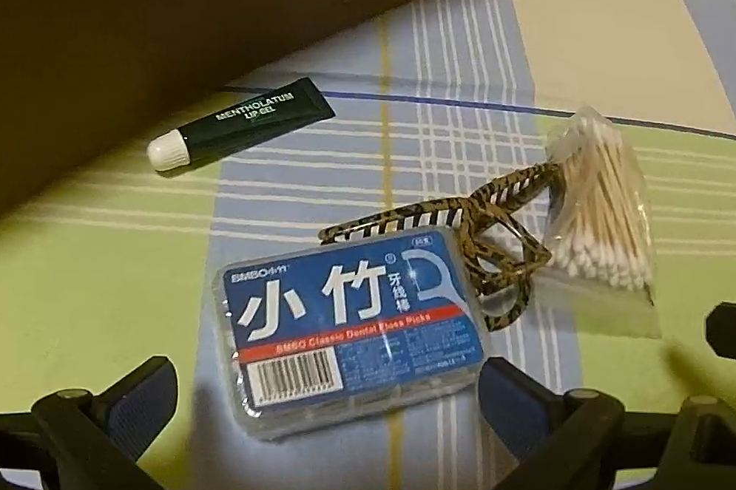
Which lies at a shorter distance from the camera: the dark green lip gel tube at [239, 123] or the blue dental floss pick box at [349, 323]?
The blue dental floss pick box is the nearer one.
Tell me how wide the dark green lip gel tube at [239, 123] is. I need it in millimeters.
Just about 20 mm.
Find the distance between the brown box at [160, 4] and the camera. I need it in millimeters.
It's about 179 mm away.
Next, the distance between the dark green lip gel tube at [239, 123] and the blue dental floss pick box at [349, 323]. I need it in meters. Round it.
About 0.10 m apart.
